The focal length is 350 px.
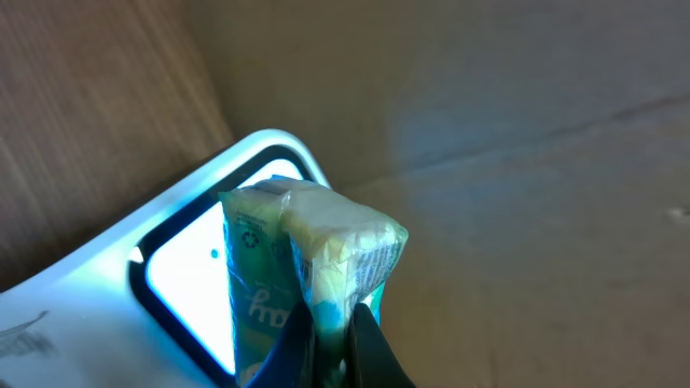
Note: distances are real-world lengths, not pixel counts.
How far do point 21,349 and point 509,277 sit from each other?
0.652 feet

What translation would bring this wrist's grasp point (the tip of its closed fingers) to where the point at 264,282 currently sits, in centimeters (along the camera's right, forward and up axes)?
(-2.2, 0.6, 0.9)

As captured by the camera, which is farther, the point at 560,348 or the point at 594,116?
the point at 560,348

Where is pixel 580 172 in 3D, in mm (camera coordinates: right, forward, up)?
(105, 152, 9)

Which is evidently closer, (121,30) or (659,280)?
(659,280)

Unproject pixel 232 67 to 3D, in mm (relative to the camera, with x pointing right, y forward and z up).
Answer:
(-76, 242, 87)

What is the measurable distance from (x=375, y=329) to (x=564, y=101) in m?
0.133

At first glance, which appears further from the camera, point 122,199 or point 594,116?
point 122,199

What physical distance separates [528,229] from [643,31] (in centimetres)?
9.0

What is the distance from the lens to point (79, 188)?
0.162 metres

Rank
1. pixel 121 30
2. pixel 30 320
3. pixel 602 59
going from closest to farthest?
pixel 30 320
pixel 602 59
pixel 121 30

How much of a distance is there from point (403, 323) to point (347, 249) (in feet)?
0.539

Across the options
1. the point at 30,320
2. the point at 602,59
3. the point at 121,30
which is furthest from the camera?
the point at 121,30

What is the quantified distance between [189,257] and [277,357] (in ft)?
0.244

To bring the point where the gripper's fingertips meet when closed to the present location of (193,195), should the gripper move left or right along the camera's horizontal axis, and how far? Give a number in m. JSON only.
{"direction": "left", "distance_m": 0.052}

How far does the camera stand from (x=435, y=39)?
17.0 centimetres

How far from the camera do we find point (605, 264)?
0.156 m

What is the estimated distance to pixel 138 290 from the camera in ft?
0.362

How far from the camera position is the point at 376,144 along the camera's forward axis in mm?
201

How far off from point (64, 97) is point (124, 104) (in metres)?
0.027

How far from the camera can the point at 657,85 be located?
132mm

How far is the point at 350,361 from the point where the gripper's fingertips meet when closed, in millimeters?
18

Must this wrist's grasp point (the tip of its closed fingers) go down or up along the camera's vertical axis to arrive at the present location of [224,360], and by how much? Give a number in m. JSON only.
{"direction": "down", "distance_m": 0.027}

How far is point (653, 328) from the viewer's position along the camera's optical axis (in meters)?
0.153

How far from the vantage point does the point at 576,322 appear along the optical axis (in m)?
0.169

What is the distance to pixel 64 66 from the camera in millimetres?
169

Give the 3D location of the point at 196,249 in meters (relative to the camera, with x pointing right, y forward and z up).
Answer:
(-0.053, 0.128, -0.021)
